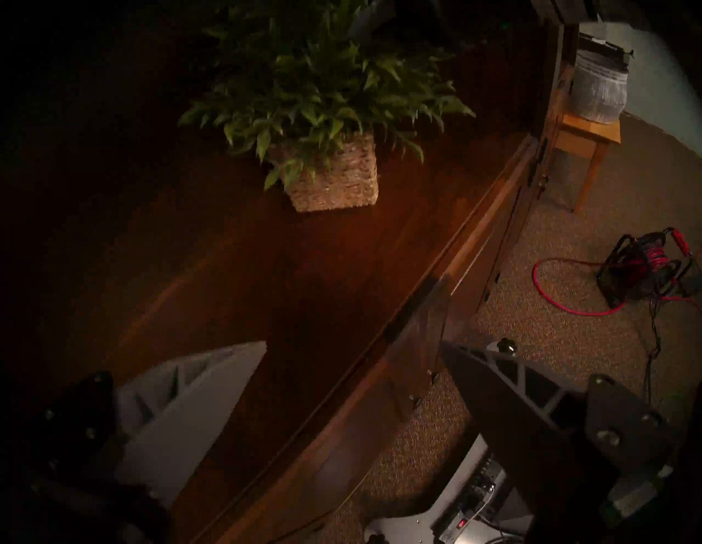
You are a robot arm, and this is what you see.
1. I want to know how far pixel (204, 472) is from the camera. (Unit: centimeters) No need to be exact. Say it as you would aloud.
twenty-two centimetres
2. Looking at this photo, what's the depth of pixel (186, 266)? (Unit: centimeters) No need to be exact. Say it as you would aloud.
thirty-seven centimetres
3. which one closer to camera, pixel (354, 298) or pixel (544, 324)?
pixel (354, 298)
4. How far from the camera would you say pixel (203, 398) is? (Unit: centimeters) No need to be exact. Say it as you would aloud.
seven centimetres
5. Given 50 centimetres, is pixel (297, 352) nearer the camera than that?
yes
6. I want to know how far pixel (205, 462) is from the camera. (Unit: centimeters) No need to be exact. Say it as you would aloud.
twenty-two centimetres
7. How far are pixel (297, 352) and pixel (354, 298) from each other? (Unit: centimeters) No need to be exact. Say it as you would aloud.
eight centimetres
